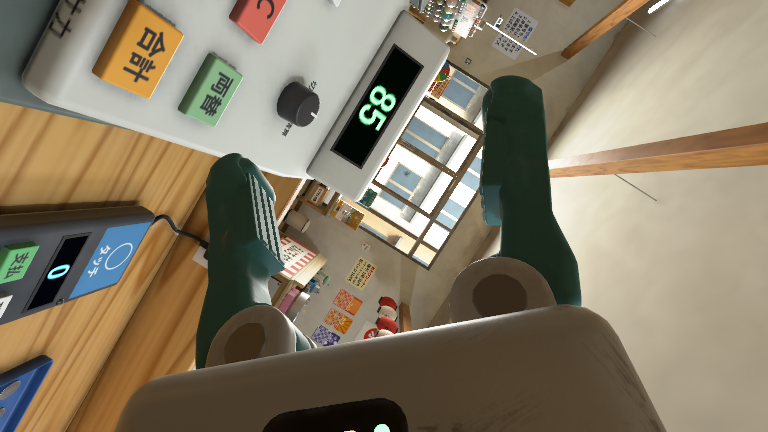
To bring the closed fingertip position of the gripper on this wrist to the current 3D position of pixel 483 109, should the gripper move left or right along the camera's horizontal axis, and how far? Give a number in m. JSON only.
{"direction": "right", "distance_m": 0.034}

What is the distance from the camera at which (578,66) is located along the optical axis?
5.91 meters

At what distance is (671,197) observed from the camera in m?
2.67

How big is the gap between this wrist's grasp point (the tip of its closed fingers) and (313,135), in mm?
258

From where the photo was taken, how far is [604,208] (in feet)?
11.12

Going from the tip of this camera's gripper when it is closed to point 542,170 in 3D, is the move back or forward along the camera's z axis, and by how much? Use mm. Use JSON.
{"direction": "back", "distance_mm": 37}

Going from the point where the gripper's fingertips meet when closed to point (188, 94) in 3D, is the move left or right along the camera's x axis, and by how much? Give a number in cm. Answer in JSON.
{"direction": "left", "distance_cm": 10.7}

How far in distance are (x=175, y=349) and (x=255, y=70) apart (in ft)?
1.85

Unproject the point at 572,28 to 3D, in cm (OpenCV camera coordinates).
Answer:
(301.3, -299.7, 586.8)

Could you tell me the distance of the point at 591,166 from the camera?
276.0cm

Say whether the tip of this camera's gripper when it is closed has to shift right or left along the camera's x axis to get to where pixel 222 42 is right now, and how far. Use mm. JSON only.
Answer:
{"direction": "left", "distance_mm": 89}

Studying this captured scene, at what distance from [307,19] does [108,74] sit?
0.14m

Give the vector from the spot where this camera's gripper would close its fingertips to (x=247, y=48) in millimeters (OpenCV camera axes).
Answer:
(-81, -82, 111)

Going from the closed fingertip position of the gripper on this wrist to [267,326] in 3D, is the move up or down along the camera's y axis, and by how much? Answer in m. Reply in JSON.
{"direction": "down", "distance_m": 0.046}

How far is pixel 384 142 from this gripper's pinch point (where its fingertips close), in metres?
0.31

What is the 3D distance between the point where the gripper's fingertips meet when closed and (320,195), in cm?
581.1

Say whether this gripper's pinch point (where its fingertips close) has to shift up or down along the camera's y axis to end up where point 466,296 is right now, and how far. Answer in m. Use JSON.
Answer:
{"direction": "down", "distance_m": 0.039}

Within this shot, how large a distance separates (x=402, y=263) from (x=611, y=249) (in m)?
3.65

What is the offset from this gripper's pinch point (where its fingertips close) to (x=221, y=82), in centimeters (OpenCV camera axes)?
(-9.2, -5.6, 9.9)

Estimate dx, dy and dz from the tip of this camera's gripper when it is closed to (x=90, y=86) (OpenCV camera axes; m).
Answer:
(-0.129, -0.035, 0.047)
